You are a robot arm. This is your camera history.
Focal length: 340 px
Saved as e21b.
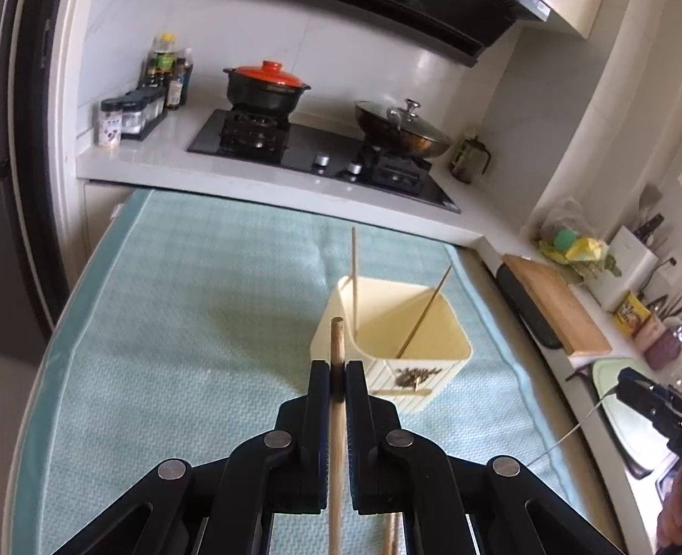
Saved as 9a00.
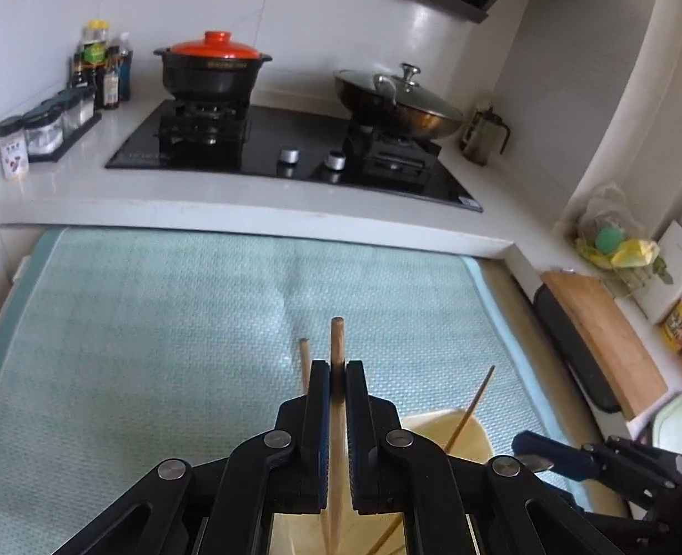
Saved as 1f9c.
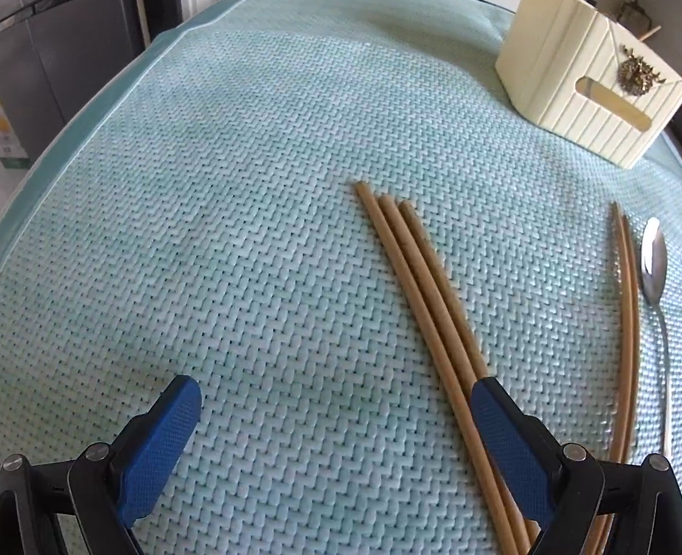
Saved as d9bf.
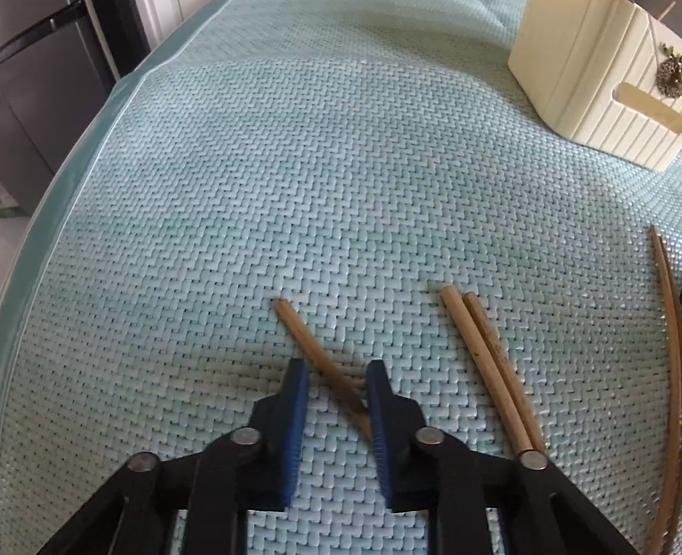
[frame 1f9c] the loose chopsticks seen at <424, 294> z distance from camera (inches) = 5.9
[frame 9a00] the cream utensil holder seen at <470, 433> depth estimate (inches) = 9.3
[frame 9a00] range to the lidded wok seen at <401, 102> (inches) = 23.2
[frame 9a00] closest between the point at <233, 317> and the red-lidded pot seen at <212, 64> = point at <233, 317>
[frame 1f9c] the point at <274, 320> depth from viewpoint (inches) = 5.5
